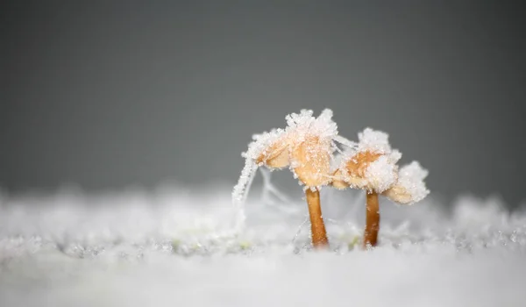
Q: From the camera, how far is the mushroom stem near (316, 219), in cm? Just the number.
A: 26.0
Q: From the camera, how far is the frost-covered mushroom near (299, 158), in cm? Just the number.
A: 25.7
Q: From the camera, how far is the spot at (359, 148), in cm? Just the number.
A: 26.2
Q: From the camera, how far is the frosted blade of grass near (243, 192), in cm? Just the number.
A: 27.2
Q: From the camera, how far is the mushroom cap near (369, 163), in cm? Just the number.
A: 25.9
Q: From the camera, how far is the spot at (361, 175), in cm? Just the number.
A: 25.7
